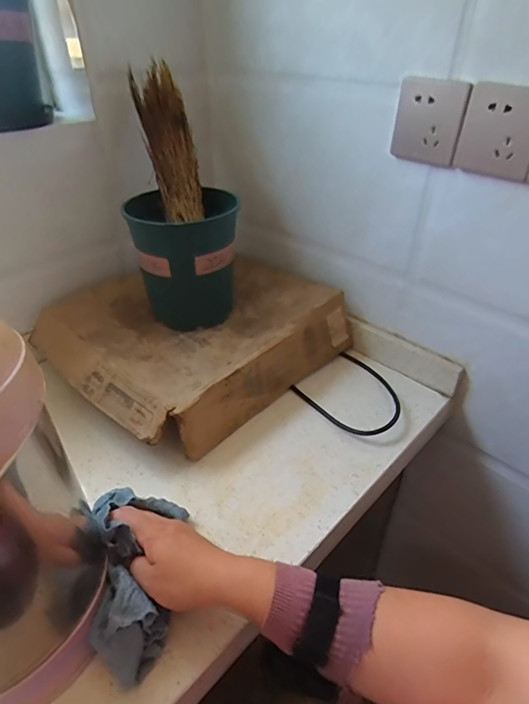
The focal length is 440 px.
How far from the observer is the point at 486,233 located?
0.542 meters

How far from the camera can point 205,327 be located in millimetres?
692

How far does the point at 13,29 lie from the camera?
0.545 meters

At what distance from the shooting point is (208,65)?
2.394ft

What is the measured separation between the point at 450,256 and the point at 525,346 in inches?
5.91

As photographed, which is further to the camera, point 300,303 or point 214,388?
point 300,303

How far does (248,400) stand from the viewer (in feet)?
2.013

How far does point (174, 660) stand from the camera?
0.394 m

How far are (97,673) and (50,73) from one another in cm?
79.9

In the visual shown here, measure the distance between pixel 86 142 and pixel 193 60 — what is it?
0.243 meters

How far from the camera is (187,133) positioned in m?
0.649

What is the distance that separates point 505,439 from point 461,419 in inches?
2.50

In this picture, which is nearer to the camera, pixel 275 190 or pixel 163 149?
pixel 163 149

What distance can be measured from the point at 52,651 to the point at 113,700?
6.6cm

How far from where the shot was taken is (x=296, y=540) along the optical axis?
483mm

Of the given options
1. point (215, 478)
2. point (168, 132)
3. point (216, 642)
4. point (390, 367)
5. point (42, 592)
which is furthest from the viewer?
point (390, 367)

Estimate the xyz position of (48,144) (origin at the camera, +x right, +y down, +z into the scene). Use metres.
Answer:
(-0.311, -0.299, 0.635)

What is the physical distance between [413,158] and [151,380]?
17.43 inches

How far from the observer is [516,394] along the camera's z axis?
59.7 centimetres

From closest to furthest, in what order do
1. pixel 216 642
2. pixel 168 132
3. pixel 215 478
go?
1. pixel 216 642
2. pixel 215 478
3. pixel 168 132

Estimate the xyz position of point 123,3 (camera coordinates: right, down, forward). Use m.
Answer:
(-0.196, -0.485, 0.612)

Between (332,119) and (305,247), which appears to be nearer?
(332,119)

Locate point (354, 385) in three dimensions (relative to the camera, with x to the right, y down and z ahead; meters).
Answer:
(0.140, 0.052, 0.687)
